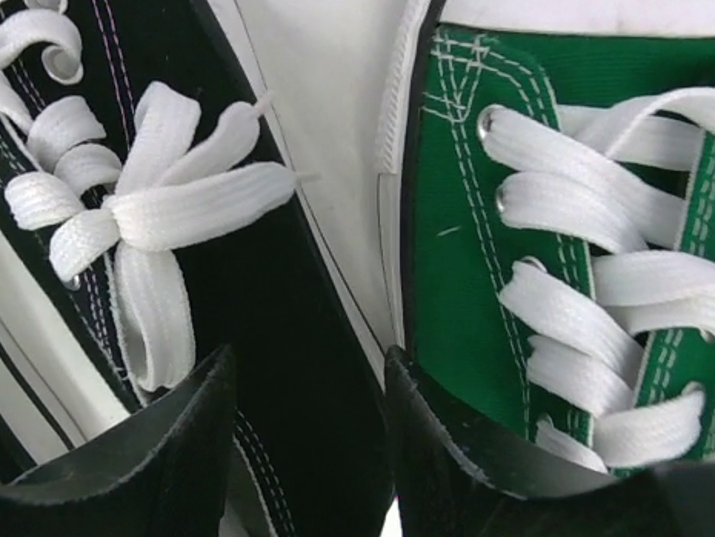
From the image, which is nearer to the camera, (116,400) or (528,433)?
(528,433)

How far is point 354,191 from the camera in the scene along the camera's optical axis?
17.8 cm

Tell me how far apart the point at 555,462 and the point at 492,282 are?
2.62 inches

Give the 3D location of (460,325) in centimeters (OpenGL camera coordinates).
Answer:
(2.5, -1.4, -14.9)

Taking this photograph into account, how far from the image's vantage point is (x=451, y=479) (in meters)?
0.078

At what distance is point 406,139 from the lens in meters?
0.148

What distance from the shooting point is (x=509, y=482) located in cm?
7.0

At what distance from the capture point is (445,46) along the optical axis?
13.8 centimetres

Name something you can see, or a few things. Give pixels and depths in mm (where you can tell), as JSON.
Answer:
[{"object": "black canvas lace-up sneaker", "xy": [188, 20]}, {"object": "green canvas sneaker", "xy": [457, 259], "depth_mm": 147}]

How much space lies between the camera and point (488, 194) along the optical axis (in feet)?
0.453

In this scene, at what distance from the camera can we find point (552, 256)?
0.411 feet

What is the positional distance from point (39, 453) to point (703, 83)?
20.3 cm

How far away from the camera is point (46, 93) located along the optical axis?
12.2cm

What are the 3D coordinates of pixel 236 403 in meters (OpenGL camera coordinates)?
(-0.028, -0.031, -0.135)

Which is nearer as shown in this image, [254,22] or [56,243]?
[56,243]

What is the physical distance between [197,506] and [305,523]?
46 mm

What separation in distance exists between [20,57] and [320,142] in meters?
0.081
